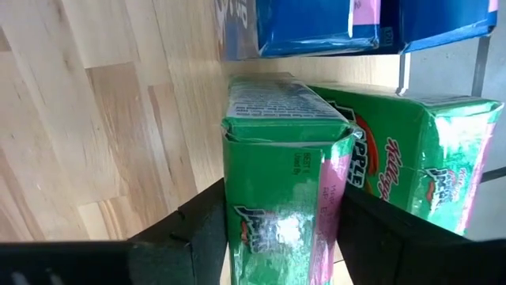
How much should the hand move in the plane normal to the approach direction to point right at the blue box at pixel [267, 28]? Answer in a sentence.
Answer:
Translate 0.7cm left and 6.1cm up.
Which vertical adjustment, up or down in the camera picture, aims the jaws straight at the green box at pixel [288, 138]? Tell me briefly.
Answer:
Up, in the image.
